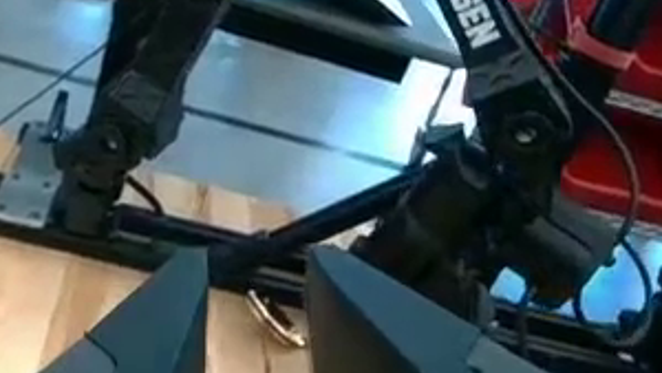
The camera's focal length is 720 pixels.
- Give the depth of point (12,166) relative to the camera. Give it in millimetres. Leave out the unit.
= 664
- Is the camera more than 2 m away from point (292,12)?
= no
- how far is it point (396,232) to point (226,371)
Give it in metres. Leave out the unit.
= 0.177
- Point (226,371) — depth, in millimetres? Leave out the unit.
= 584
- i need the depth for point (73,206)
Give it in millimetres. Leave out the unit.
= 617
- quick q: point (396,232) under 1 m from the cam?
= yes
